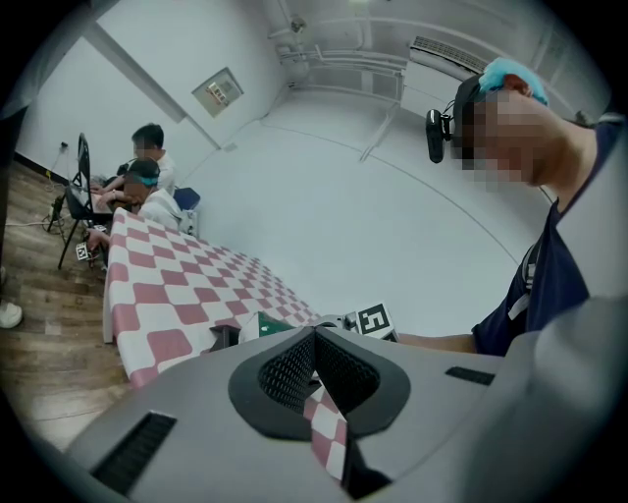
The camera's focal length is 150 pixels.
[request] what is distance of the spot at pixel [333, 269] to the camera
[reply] 43.4 inches.
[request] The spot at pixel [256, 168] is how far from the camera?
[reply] 58.6 inches.
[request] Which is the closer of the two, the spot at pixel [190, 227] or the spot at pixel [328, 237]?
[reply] The spot at pixel [190, 227].
